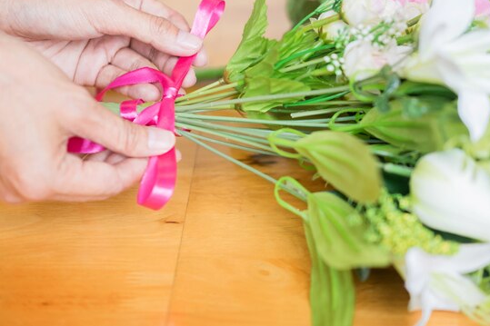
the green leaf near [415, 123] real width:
4 cm.
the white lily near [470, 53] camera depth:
74 cm.
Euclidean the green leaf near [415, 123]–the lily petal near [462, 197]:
7 cm.
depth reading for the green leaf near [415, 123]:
76 cm.
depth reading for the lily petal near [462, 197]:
72 cm.
